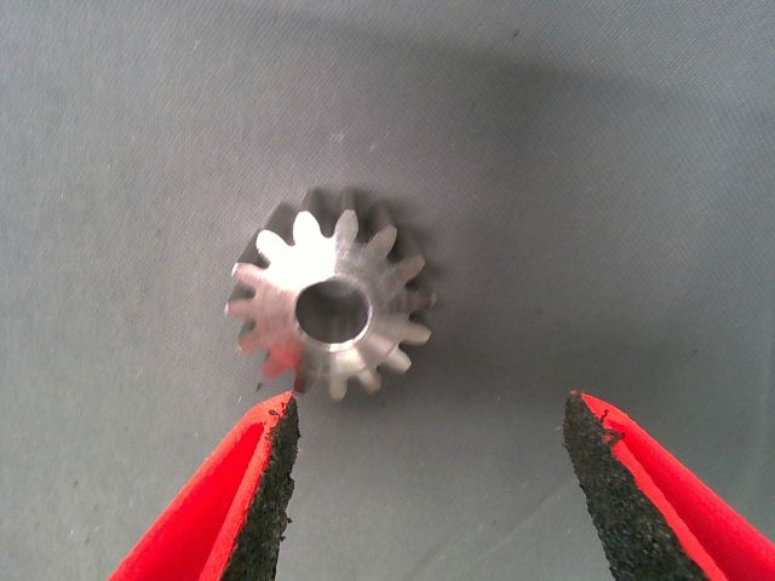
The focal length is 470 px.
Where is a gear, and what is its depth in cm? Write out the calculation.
Position in the image: (329, 308)
Opposite edges: (273, 231), (381, 365)
Size in pixels = sqrt((381 - 273)**2 + (365 - 231)**2) = 172 px
True size ~ 3.6 cm
Distance from the camera = focal length * true size / size in pixels = 470 * 3.6 / 172 = 9.8 cm
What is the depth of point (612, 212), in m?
0.12
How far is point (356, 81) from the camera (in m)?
0.10
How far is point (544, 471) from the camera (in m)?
0.15
